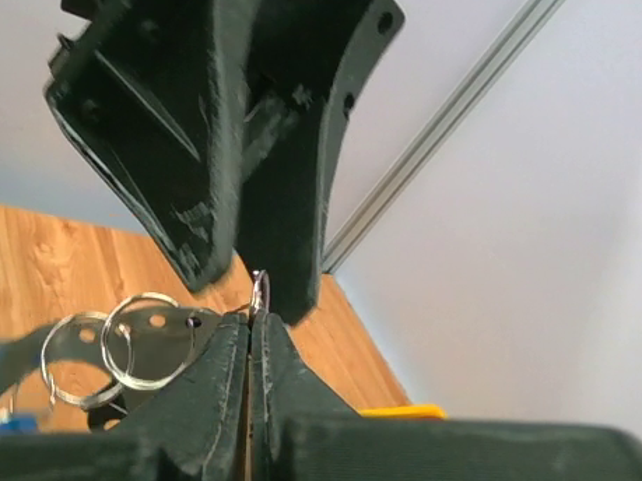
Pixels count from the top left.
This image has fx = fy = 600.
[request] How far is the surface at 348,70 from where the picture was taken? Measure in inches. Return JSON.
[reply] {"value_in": 8.2}
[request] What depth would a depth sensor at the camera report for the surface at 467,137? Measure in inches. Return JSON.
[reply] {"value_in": 38.7}
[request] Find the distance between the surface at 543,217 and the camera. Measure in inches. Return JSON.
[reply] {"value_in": 34.3}
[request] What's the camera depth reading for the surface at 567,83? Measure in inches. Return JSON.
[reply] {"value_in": 35.0}
